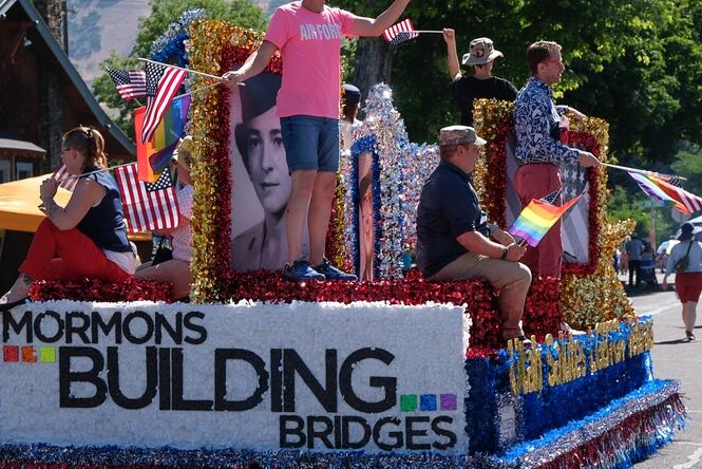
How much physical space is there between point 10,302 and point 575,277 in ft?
14.9

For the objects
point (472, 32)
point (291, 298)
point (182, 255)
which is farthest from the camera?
point (472, 32)

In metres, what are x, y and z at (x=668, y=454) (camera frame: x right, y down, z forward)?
(2.45, 1.70, 11.40)

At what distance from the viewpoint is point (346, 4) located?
34.6m

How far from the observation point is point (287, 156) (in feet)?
29.9

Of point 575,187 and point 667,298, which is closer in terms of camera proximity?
point 575,187

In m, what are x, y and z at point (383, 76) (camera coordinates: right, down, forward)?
(0.72, -3.48, 32.50)

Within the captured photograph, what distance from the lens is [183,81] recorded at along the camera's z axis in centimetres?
909

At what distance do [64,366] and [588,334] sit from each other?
3.74 m

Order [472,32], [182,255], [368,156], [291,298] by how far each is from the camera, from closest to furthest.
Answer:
[291,298]
[182,255]
[368,156]
[472,32]

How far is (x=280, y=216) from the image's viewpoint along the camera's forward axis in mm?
9649

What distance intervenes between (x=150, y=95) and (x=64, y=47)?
3841cm

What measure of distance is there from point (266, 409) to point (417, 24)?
92.5ft

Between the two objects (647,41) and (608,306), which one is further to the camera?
(647,41)

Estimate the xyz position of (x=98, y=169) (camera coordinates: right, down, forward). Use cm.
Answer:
(-155, -40, 900)

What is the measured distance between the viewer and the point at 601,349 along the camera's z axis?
33.9 ft

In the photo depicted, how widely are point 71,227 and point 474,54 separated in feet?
12.7

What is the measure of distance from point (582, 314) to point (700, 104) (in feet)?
153

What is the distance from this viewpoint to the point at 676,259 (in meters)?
24.0

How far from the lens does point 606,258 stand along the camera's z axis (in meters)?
11.9

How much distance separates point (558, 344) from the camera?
30.1ft

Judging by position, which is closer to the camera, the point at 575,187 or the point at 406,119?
the point at 575,187

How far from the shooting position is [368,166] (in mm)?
12114
